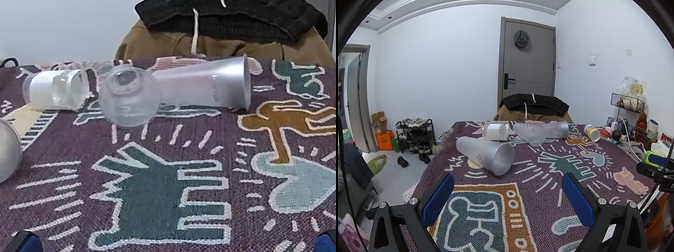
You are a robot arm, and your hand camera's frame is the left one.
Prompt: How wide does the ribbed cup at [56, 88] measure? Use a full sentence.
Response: The estimated width of the ribbed cup at [56, 88] is 6.4 cm.

